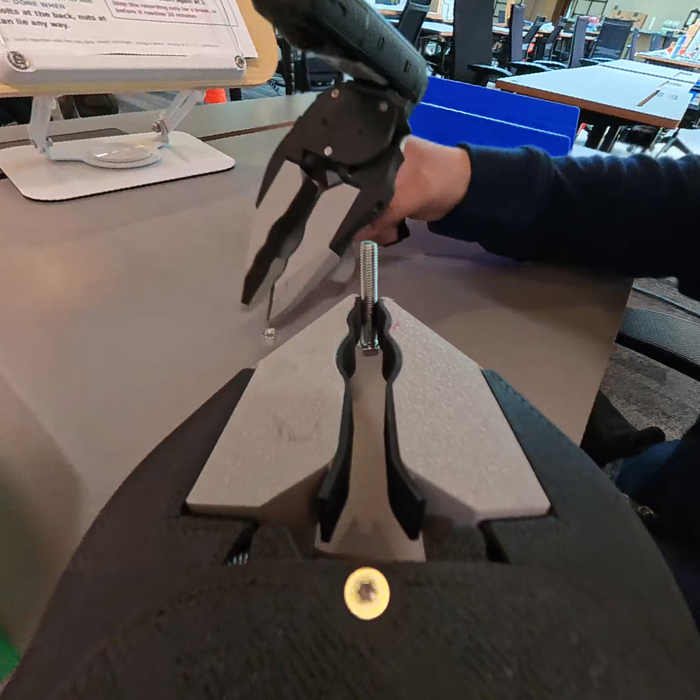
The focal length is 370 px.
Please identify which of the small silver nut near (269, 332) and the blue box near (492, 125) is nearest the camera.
The small silver nut.

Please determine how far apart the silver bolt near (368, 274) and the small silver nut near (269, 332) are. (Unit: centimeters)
15.5 cm.

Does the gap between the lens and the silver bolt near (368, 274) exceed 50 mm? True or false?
True.

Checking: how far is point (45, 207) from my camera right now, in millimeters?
371 mm.

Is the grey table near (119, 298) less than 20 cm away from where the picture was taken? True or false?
False.

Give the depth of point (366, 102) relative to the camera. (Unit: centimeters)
22.7 cm.

